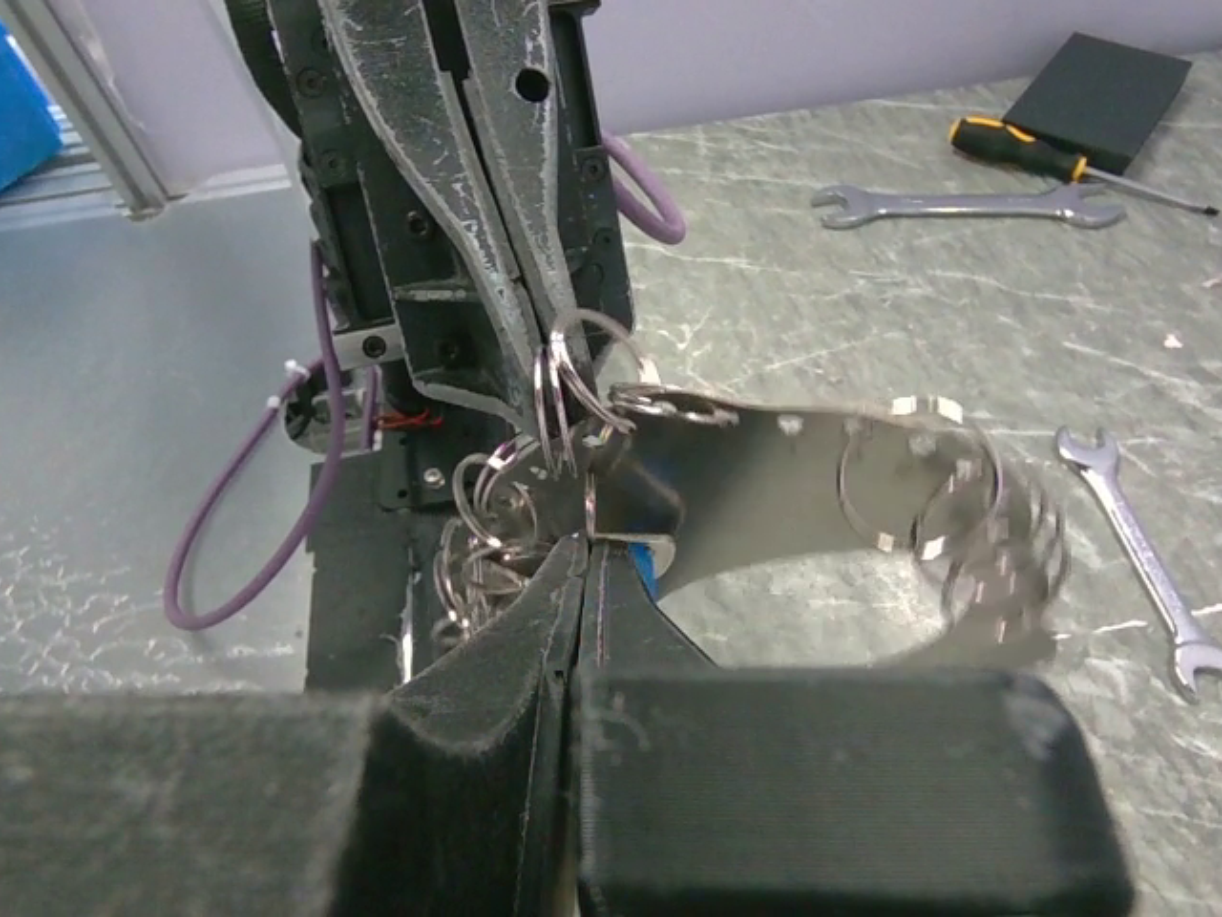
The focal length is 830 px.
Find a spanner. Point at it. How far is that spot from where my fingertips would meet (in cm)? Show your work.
Where the fingertips would meet: at (595, 559), depth: about 14.9 cm
Spanner: at (1194, 654), depth: about 40.8 cm
Forward = object depth - fingertip depth = 40.8 - 14.9 = 25.9 cm
Right of the fingertips: about 28.8 cm
Down from the fingertips: about 8.1 cm
Total distance = sqrt(forward^2 + right^2 + down^2) = sqrt(25.9^2 + 28.8^2 + 8.1^2) = 39.6 cm
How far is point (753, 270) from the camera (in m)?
0.60
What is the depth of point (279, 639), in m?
0.45
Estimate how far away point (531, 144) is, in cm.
16.9
